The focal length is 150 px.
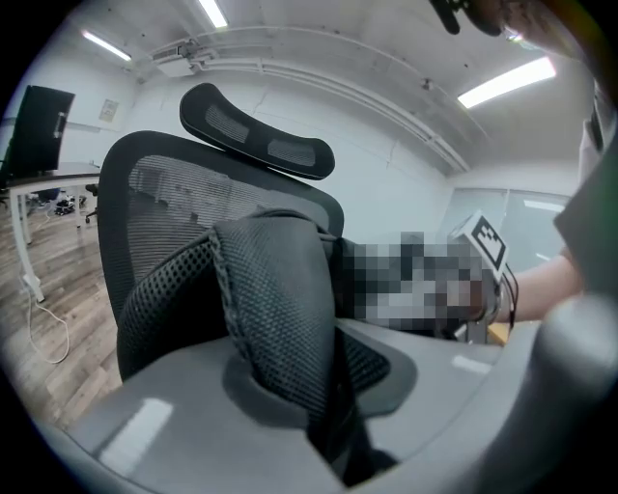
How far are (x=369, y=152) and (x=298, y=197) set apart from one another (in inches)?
99.71

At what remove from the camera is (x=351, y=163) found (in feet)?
7.22

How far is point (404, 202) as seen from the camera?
237.7 cm

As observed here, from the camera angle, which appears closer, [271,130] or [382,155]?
[271,130]

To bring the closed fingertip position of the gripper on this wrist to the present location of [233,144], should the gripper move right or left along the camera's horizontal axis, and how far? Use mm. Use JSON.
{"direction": "left", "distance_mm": 158}

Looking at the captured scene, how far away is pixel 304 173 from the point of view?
1.091 ft

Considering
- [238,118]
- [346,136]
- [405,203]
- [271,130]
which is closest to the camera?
[238,118]

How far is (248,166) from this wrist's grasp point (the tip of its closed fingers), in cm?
29.5

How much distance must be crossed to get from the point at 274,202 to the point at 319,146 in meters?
0.20

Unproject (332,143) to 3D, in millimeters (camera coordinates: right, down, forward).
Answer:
(329, -1695, 2109)

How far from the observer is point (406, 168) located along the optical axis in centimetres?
222.4

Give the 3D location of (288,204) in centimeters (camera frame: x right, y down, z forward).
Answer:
(-5.9, -10.0, 33.8)

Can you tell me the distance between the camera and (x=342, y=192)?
2.32 meters

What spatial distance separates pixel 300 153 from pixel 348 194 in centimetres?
218.8

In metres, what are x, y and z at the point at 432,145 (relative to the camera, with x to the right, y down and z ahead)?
(2.003, -1.690, 1.738)

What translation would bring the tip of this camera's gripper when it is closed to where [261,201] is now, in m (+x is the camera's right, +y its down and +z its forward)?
(-0.117, -0.147, 0.182)

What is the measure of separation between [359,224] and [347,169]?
96.4 cm

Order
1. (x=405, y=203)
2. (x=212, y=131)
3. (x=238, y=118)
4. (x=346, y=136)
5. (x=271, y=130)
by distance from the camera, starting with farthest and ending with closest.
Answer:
(x=405, y=203) → (x=346, y=136) → (x=271, y=130) → (x=238, y=118) → (x=212, y=131)

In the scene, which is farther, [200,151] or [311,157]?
[311,157]

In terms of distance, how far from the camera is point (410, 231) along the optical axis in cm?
251.9

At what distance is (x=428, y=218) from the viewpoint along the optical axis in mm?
2460

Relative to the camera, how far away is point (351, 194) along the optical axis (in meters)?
2.33

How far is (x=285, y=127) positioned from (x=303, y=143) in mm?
2411

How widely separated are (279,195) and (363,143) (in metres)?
2.61

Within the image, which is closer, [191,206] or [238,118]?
[191,206]

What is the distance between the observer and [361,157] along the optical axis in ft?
7.15
